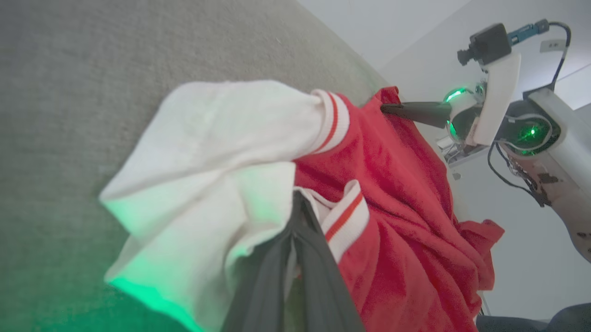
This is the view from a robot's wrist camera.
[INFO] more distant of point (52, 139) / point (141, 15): point (141, 15)
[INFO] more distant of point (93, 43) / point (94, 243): point (93, 43)
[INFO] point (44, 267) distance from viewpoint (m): 0.064
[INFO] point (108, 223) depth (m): 0.078
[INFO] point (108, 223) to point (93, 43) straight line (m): 0.081
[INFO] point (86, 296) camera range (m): 0.068
